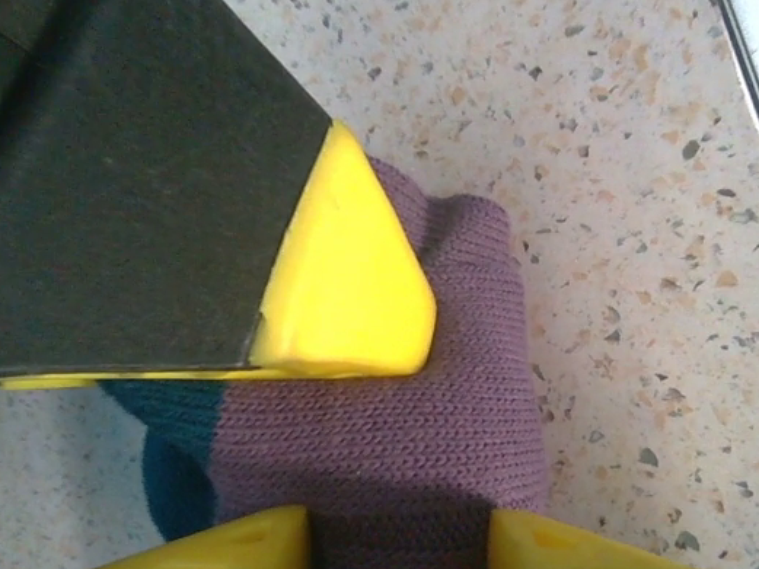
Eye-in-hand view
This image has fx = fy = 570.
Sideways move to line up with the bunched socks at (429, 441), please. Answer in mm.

The TCP must translate sideways to align with the bunched socks at (429, 441), by 5 millimeters to the right.

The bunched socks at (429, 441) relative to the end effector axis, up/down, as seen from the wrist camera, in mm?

The up/down move of the end effector in its own frame that lines it up with the bunched socks at (429, 441) is 16 millimeters up.

